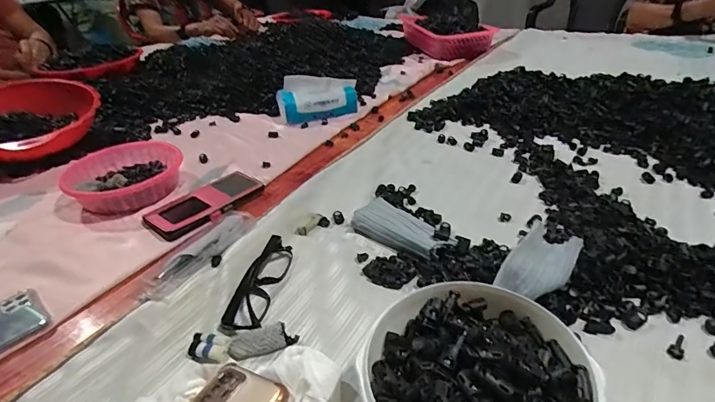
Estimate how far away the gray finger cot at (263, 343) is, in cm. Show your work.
Opposite edges: (229, 355), (298, 335)
True size ≈ 6.9 cm
Size in the image = √((298 - 229)² + (355 - 335)²) = 72 px
Focal length ≈ 420 px
Distance from the camera = focal length × true size / size in the image = 420 × 6.9 / 72 = 40.2 cm
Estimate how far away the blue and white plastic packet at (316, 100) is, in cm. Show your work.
Opposite edges: (276, 99), (358, 99)
True size ≈ 17.7 cm
Size in the image = 358 - 276 = 82 px
Distance from the camera = focal length × true size / size in the image = 420 × 17.7 / 82 = 90.7 cm
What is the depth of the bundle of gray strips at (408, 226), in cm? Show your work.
Opposite edges: (350, 222), (456, 242)
True size ≈ 13.3 cm
Size in the image = √((456 - 350)² + (242 - 222)²) = 108 px
Distance from the camera = focal length × true size / size in the image = 420 × 13.3 / 108 = 51.7 cm
